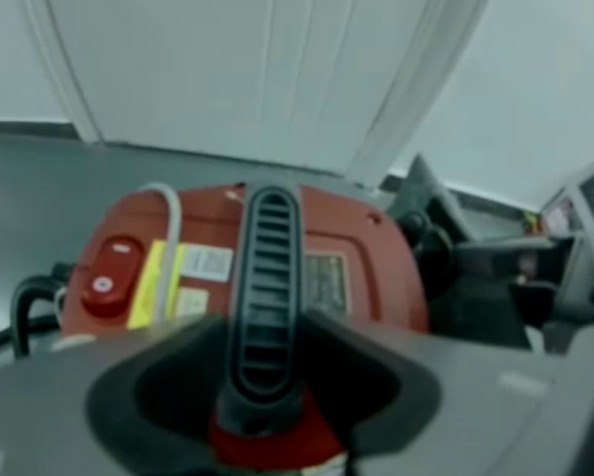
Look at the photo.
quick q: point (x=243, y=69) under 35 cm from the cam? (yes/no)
no

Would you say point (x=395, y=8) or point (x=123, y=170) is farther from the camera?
point (x=123, y=170)

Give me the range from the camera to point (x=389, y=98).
around 51.7 cm

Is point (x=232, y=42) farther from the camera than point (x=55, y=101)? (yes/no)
no

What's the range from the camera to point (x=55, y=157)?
around 55.8 cm

